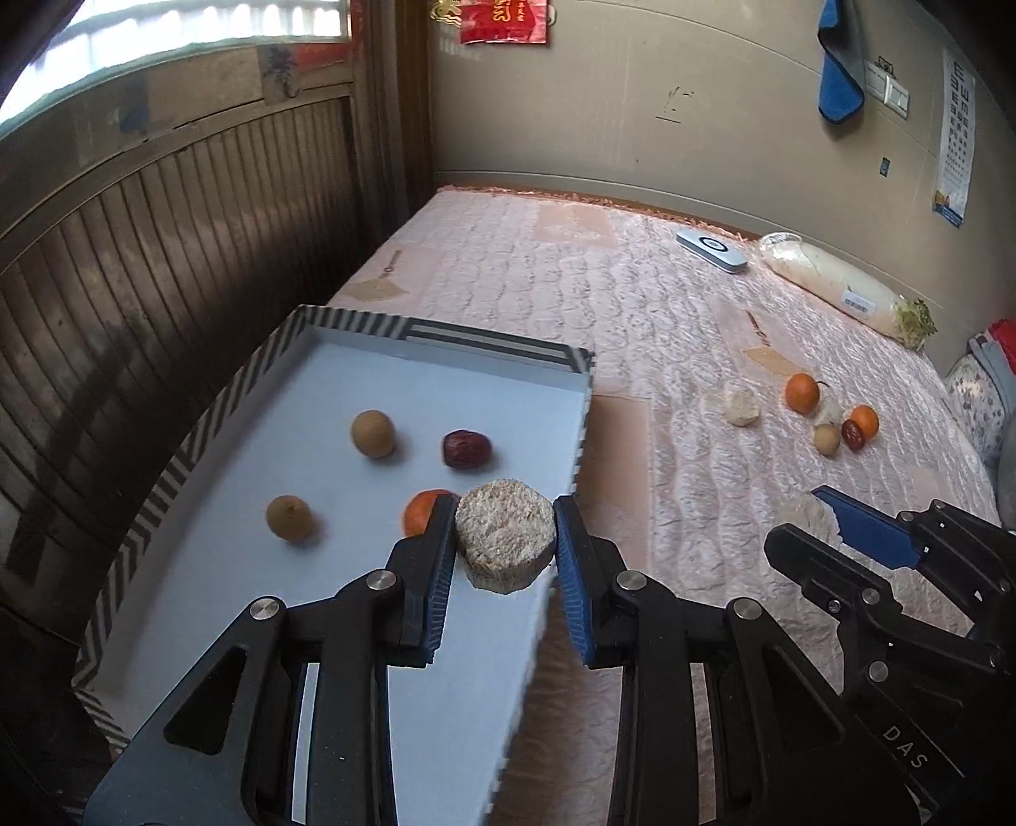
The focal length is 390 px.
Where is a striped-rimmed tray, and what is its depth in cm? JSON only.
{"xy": [191, 458], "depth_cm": 18.5}
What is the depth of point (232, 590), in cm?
16.0
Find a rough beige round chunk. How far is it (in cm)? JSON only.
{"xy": [505, 553], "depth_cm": 10.1}
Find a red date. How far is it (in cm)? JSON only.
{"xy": [465, 450], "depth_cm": 20.9}
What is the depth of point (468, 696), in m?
0.14
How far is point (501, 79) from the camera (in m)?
0.54
